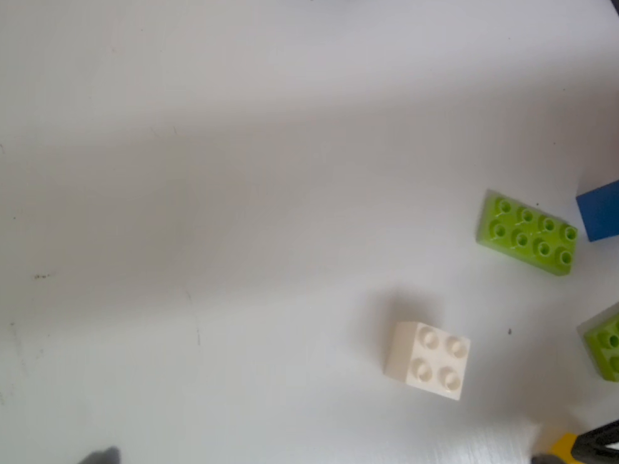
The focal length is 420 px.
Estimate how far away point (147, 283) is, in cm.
24.1
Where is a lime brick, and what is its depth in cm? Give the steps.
Pixel: (532, 236)
Endpoints: (482, 216), (574, 253)
Apparent size = √((574 - 482)² + (253 - 216)²) = 99 px
Actual size ≈ 6.3 cm
Distance = focal length · actual size / apparent size = 420 · 6.3 / 99 = 26.7 cm
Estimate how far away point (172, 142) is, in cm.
25.7
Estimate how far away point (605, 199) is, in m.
0.28
